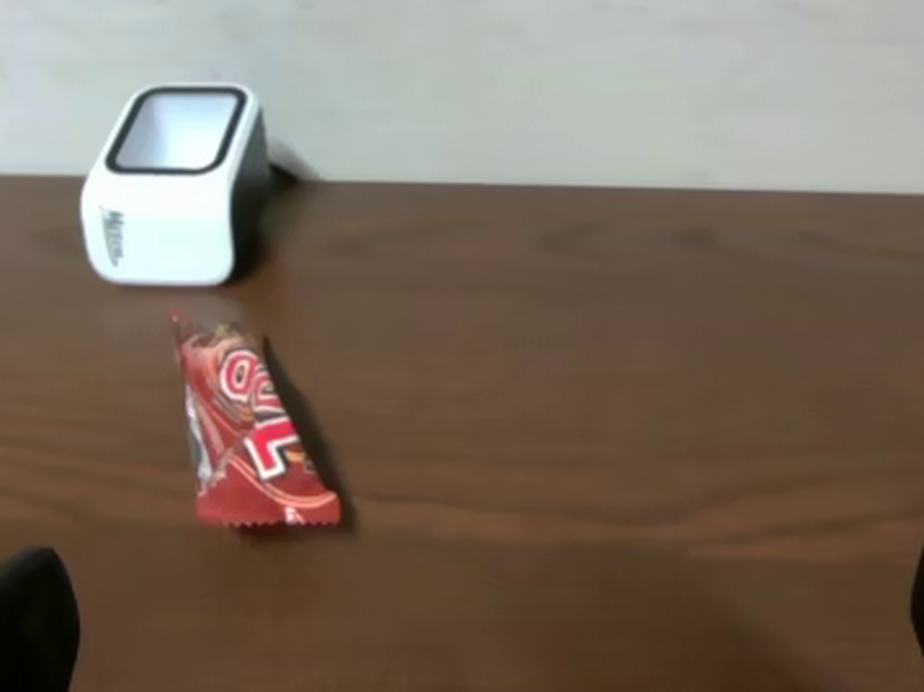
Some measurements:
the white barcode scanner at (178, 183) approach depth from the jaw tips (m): 0.373
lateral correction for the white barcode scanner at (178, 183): left
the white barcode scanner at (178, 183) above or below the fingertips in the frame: above
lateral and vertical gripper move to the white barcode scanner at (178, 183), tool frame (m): 0.166 to the left and 0.057 down
